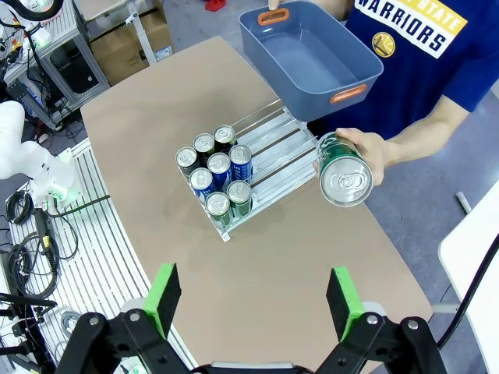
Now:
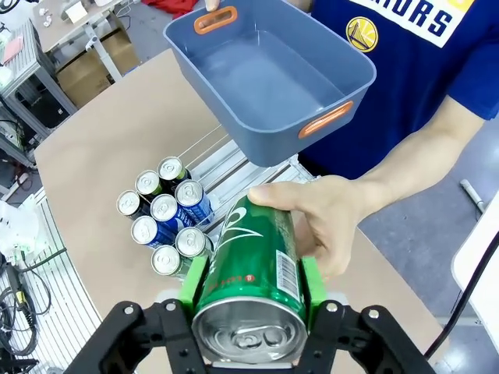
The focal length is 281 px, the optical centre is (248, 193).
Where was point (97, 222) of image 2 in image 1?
[143, 175]
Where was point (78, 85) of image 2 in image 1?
[110, 56]
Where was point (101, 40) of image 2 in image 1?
[139, 16]
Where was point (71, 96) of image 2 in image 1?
[102, 65]
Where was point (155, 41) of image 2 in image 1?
[187, 25]
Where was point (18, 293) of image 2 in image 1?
[45, 237]
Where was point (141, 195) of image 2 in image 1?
[198, 152]
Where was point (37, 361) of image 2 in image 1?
[54, 304]
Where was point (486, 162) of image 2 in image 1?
[482, 179]
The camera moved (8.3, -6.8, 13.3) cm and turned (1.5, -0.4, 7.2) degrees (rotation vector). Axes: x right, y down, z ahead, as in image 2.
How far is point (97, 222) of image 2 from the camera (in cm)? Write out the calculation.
Match in image 1: (143, 175)
Lens distortion: too large to triangulate
Depth by eye ≈ 64.0 cm
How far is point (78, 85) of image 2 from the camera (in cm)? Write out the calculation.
Match in image 1: (110, 56)
Lens distortion: too large to triangulate
Depth by eye ≈ 161.4 cm
